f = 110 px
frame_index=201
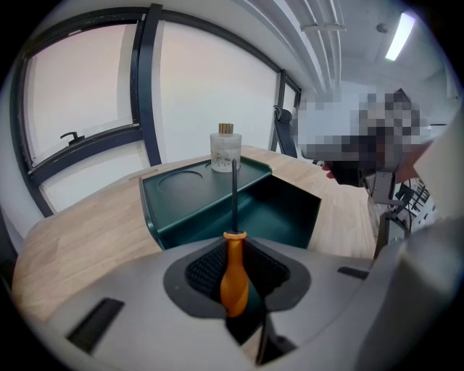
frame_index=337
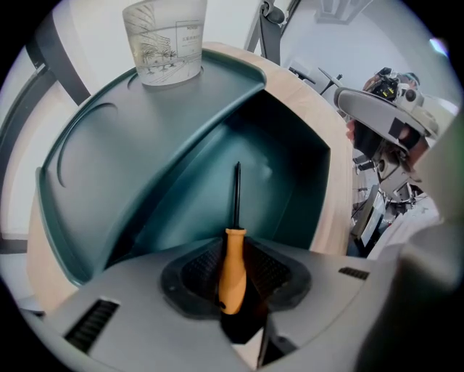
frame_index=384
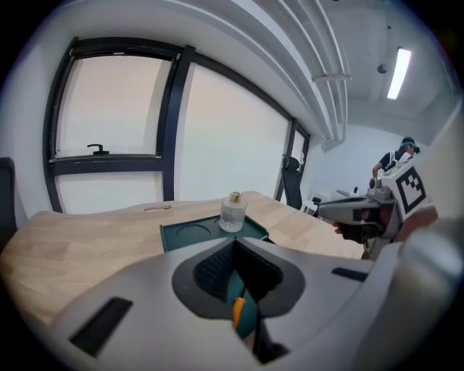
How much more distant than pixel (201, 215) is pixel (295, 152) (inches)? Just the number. 57.2
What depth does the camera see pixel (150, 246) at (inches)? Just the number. 9.0
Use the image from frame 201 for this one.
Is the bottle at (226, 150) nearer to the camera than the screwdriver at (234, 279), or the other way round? screwdriver
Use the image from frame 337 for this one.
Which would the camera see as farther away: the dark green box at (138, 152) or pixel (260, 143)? pixel (260, 143)
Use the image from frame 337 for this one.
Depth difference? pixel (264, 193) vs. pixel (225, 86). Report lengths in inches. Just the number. 2.0
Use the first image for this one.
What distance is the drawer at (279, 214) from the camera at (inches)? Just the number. 8.1
